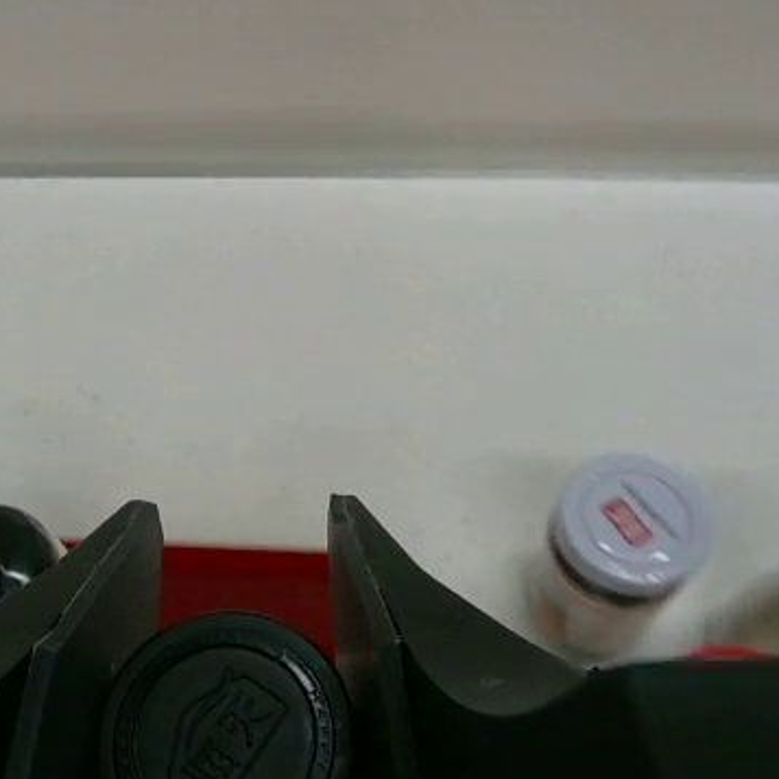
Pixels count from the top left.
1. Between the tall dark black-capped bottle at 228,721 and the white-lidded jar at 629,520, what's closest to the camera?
tall dark black-capped bottle
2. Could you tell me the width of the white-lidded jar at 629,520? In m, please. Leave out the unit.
0.056
